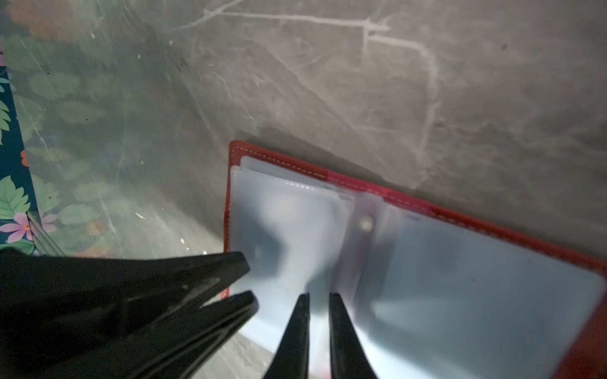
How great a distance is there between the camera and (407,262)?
87mm

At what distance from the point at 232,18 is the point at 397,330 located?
0.159m

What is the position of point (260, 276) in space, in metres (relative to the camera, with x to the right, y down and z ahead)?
(-0.033, 0.051, 0.124)

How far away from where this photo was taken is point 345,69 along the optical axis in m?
0.085

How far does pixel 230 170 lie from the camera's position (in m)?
0.125

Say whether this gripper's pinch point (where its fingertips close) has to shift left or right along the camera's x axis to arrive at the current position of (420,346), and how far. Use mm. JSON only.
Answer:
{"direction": "right", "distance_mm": 44}

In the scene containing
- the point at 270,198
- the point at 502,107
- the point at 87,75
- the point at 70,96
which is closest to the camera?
the point at 502,107

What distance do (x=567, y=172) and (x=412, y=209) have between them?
44 millimetres

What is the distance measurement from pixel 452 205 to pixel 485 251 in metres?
0.018

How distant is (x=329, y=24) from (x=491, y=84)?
6.1 cm

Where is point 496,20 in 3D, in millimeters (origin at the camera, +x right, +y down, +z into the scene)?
(53, -45, 63)

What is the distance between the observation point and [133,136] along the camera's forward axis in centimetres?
17.4

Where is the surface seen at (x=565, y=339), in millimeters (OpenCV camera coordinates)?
(81, 48, 69)

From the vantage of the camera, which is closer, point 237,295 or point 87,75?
point 237,295

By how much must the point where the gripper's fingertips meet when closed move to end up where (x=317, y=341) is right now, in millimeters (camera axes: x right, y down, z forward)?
(1, 27, 17)

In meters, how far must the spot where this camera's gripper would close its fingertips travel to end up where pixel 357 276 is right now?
0.022

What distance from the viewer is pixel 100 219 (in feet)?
0.803

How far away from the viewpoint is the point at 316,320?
4.29 inches

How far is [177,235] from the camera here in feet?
0.559

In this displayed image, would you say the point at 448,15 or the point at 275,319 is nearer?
the point at 448,15

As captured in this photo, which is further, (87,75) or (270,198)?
(87,75)

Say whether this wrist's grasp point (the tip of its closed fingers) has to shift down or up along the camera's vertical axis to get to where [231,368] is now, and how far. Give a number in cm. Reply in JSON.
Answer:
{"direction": "down", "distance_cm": 8.9}

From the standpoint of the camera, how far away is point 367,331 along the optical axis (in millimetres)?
100

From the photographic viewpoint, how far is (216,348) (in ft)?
0.329

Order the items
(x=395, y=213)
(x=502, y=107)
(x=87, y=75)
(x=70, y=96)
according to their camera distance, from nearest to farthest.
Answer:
(x=502, y=107) < (x=395, y=213) < (x=87, y=75) < (x=70, y=96)

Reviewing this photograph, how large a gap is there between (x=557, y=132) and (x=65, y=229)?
0.528 meters

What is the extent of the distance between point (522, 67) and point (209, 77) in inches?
5.41
